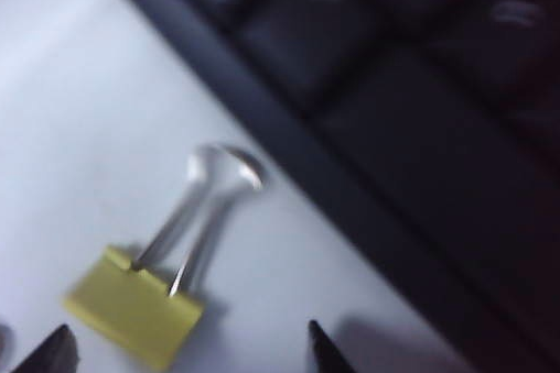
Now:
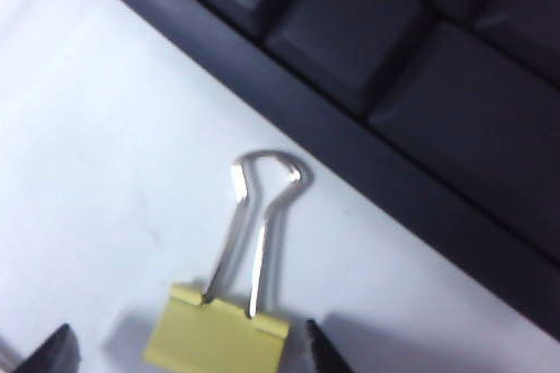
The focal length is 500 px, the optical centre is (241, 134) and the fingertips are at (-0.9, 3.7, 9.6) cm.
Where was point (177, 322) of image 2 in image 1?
[103, 281]
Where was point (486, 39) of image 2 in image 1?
[433, 58]
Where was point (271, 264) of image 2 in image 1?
[205, 251]
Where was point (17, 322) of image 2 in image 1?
out of view
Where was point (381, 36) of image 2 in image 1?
[338, 44]
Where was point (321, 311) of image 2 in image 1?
[238, 301]
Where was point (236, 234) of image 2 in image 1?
[178, 216]
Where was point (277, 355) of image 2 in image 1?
[185, 333]
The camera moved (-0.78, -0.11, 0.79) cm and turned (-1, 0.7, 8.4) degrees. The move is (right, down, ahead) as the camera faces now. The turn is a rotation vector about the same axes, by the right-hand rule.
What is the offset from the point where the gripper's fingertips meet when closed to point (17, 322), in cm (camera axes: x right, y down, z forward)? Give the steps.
In image 1: out of view, so can't triangulate
Depth ≈ 11.0 cm
Right of the camera = (x − centre x) × depth ÷ focal length = (17 − 241) × 11.0 ÷ 500 = -4.9 cm
Down from the camera = (y − centre y) × depth ÷ focal length = (322 − 134) × 11.0 ÷ 500 = 4.1 cm
From the fingertips = (right, down, depth) − fingertips = (-4.9, 4.1, 11.0) − (-0.9, 3.7, 9.6) = (-4.0, 0.4, 1.4) cm
Is that point where the fingertips would close? maybe
